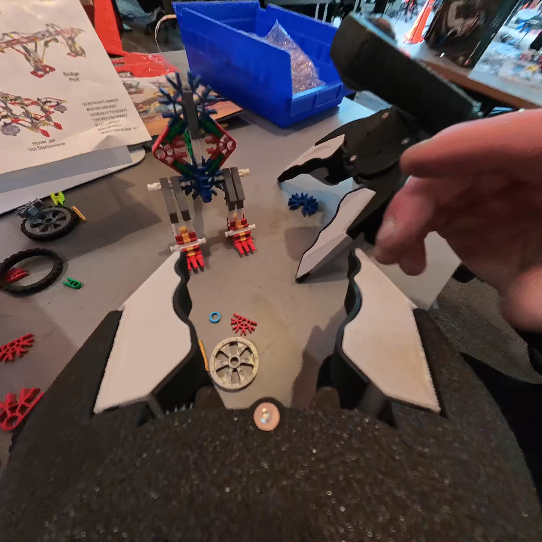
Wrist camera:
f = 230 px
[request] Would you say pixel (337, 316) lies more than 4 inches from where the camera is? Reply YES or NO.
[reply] YES.
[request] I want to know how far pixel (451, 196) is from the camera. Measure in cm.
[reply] 12.2 centimetres.
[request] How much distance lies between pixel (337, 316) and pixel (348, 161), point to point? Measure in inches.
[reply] 5.9 inches.
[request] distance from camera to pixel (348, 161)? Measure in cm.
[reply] 22.1 centimetres.
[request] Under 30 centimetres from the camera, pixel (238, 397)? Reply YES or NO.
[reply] YES.
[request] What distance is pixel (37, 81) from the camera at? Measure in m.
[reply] 0.160 metres.
